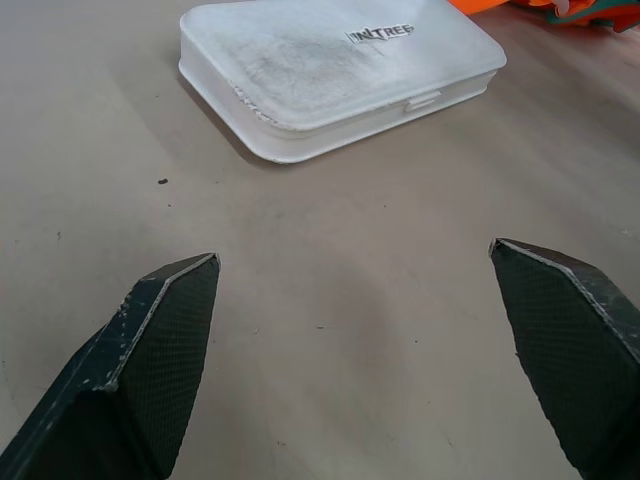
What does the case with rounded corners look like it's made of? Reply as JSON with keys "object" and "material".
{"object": "case", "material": "plastic"}
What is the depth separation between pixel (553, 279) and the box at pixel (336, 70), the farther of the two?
11.1 centimetres
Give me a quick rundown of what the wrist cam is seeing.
A scuffed white case with a worn label sits near the top of a plain greyish-beige surface, with something bright orange and green partly in view at the top right. Two dark gripper fingers with textured inner faces come in from the lower left and right. There's nothing between them except bare surface with a few dark specks.
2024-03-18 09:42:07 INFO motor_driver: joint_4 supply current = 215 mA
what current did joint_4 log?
215 mA
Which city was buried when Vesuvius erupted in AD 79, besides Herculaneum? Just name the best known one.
Pompeii was the best-known city buried by that eruption.
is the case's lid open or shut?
Shut
